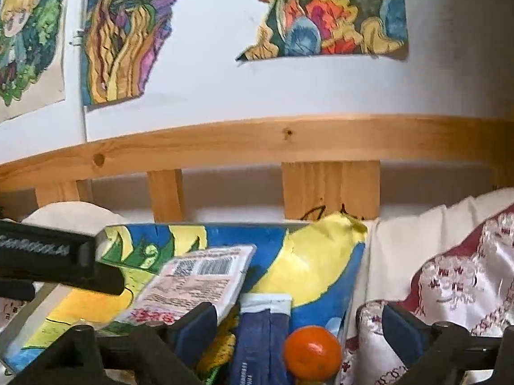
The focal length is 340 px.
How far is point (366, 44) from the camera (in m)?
0.400
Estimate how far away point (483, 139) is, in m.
0.359
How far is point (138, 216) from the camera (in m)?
0.452
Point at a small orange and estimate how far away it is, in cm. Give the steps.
Location: (312, 349)
Endpoints: (282, 353), (341, 353)
Size in pixels = 341 - 282 = 59 px
Physical size ≈ 3.3 cm
Depth = focal length × physical size / size in pixels = 340 × 3.3 / 59 = 19.0 cm
